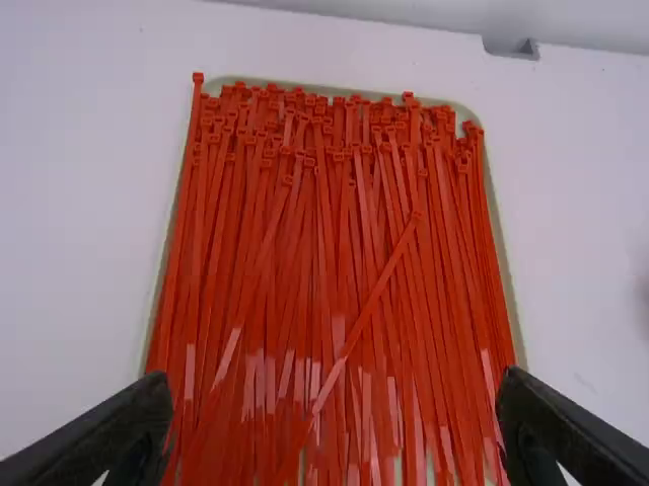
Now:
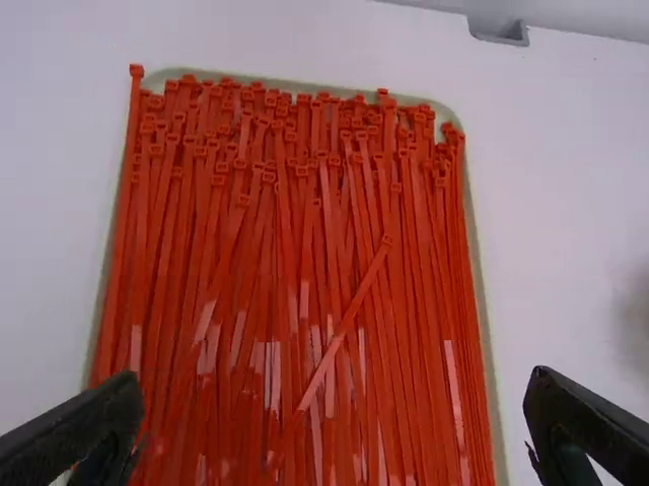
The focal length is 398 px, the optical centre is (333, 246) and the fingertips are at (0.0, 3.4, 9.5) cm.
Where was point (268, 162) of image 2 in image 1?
[308, 149]
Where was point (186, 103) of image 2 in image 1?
[238, 104]
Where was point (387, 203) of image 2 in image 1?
[415, 185]
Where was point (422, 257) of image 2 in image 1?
[449, 236]
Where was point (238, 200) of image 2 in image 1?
[283, 180]
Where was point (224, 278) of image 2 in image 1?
[270, 249]
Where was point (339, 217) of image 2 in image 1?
[371, 197]
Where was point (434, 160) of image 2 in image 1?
[456, 151]
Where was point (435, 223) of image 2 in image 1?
[459, 204]
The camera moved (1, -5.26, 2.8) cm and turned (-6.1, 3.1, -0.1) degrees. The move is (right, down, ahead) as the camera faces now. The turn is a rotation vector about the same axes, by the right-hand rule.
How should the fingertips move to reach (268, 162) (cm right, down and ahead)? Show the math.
Match in image 1: (308, 149)
Lens distortion: small
Without the rotation = (308, 149) rotated by (6.1, -3.1, 0.1) degrees = (285, 102)
Shift in y = 102 − 162 = -60 px
Pixels from centre = 102 − 246 = -144 px
Depth = (focal length × move down − pixels from centre × move ahead) / shift = (398 × (-5.26) − (-144) × 2.8) / (-60) = (-2093.48 − (-403.2)) / (-60) = -1690.28 / (-60) = 28.2 cm
Right of the camera = (x − centre x) × depth / focal length = (268 − 333) × 28.2 / 398 = -4.6 cm
Down from the camera = (y − centre y) × depth / focal length = (162 − 246) × 28.2 / 398 = -6.0 cm
Offset = (right, down, depth) − fingertips = (-4.6, -6.0, 28.2) − (0.0, 3.4, 9.5) = (-4.6, -9.4, 18.7) cm
Between the fingers? no
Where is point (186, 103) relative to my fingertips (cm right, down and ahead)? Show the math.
Match in image 1: (238, 104)
Lens distortion: small
Without the rotation = (238, 104) rotated by (6.1, -3.1, 0.1) degrees = (210, 51)
Shift in y = 51 − 103 = -52 px
Pixels from centre = 51 − 246 = -195 px
Depth = (focal length × move down − pixels from centre × move ahead) / shift = (398 × (-5.26) − (-195) × 2.8) / (-52) = (-2093.48 − (-546)) / (-52) = -1547.48 / (-52) = 29.8 cm
Right of the camera ≈ -11.2 cm
Down from the camera ≈ -10.9 cm
Offset = (right, down, depth) − fingertips = (-11.2, -10.9, 29.8) − (0.0, 3.4, 9.5) = (-11.2, -14.3, 20.3) cm
Between the fingers? no
